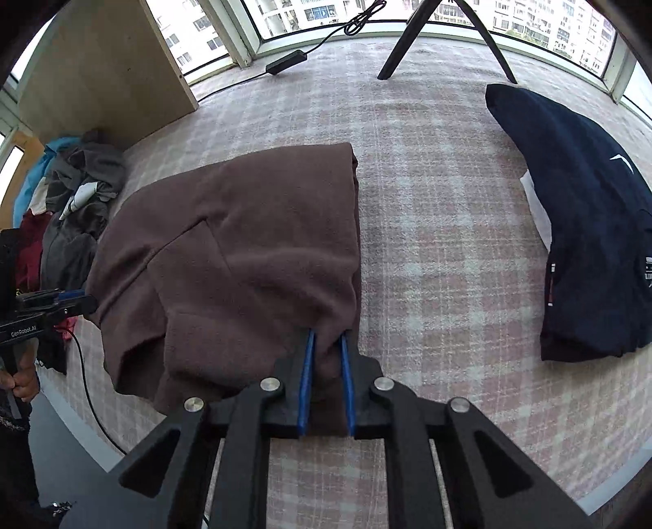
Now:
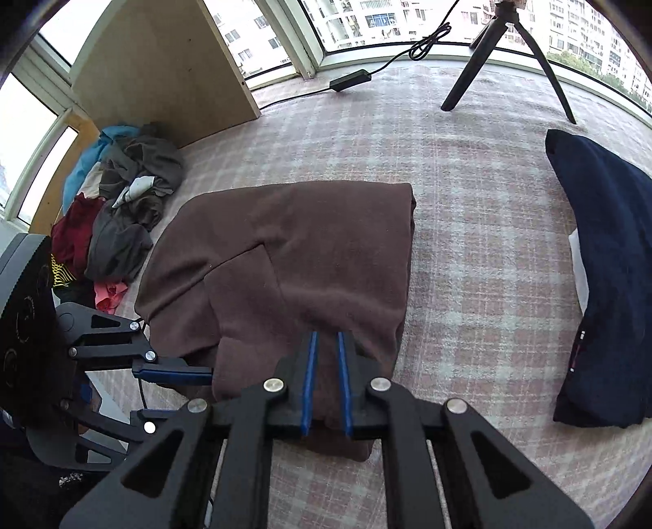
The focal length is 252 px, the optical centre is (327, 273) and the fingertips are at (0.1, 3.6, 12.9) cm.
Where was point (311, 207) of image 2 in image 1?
[250, 177]
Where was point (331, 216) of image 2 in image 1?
[270, 182]
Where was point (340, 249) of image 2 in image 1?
[283, 211]
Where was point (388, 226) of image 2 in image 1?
[330, 181]
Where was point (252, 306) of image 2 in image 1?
[198, 285]
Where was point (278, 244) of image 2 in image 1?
[220, 218]
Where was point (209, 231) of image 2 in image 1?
[149, 219]
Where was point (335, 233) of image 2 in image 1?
[276, 197]
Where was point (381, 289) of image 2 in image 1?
[330, 241]
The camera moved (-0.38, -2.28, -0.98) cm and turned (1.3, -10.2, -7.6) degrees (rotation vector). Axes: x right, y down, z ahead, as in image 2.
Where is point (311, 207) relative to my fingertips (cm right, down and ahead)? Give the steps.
Match in image 1: (250, 177)
Lens distortion: too large to triangulate
Depth by eye ≈ 18.5 cm
Right of the camera ≈ -1.2 cm
Down from the camera ≈ -5.0 cm
Offset = (right, down, depth) - fingertips = (-1.2, -5.0, 18.5) - (0.1, 3.6, 12.9) = (-1.3, -8.6, 5.6) cm
Between the fingers? no
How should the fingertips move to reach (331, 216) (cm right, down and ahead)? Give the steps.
Match in image 1: (270, 182)
Lens distortion: too large to triangulate
Depth by eye ≈ 17.8 cm
Right of the camera = (x - centre x) × depth / focal length = (331 - 327) × 17.8 / 252 = 0.3 cm
Down from the camera = (y - centre y) × depth / focal length = (216 - 273) × 17.8 / 252 = -4.0 cm
Offset = (right, down, depth) - fingertips = (0.3, -4.0, 17.8) - (0.1, 3.6, 12.9) = (0.2, -7.6, 4.9) cm
Between the fingers? no
